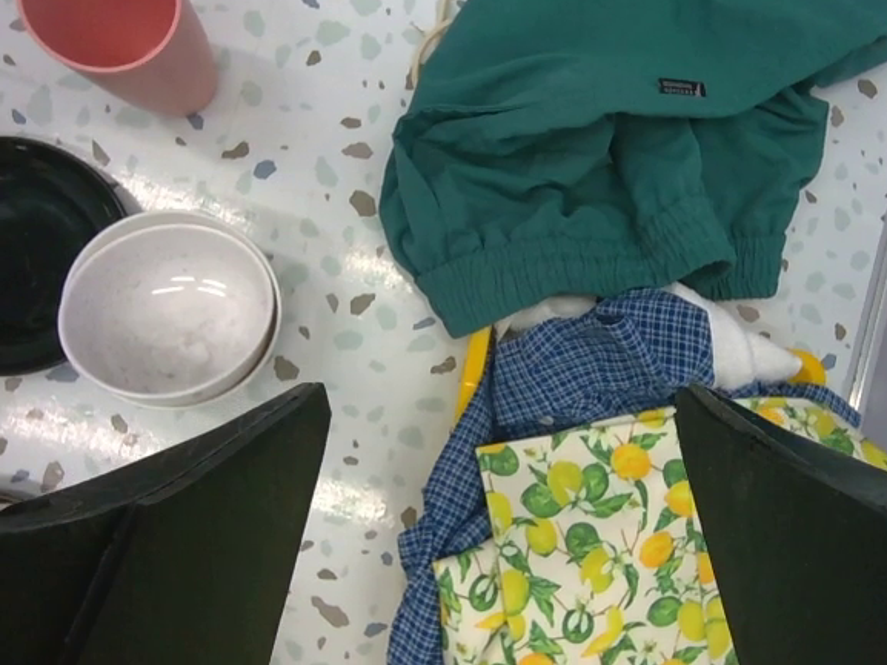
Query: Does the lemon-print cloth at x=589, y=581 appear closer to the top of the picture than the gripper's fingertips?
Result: No.
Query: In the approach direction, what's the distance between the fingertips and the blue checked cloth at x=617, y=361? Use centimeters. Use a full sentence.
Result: To be level with the blue checked cloth at x=617, y=361, the gripper must still advance 12.2 cm.
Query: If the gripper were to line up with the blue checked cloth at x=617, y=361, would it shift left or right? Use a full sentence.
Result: To center on the blue checked cloth at x=617, y=361, the arm must translate right.
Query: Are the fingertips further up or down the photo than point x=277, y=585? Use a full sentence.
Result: The fingertips are further up in the photo.
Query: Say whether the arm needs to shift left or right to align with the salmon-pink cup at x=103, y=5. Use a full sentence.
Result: Relative to the end effector, the salmon-pink cup at x=103, y=5 falls on the left.
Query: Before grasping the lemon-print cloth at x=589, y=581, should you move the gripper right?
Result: Yes
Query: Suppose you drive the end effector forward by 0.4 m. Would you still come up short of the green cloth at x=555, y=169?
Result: No
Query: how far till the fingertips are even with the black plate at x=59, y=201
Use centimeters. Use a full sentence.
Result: The gripper's remaining advance to be level with the black plate at x=59, y=201 is 22.8 cm.
